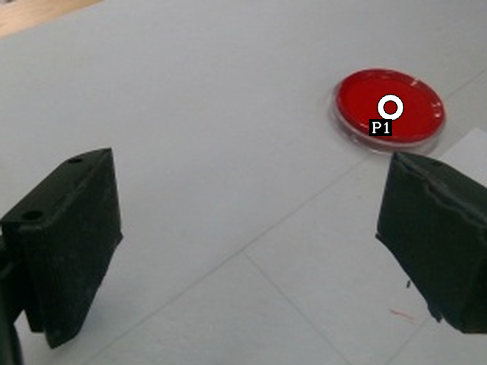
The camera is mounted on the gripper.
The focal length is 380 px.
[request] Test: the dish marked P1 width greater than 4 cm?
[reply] Yes
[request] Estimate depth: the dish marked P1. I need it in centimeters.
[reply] 26.9 cm
